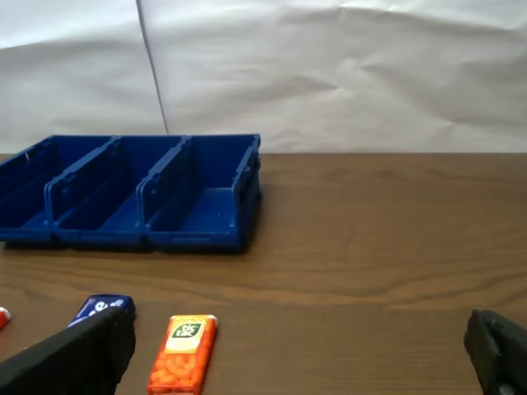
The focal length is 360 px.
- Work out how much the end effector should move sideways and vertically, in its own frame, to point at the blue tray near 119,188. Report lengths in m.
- 0.247 metres left / 0.133 metres down.
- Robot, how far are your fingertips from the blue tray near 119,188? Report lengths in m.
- 0.443 metres.
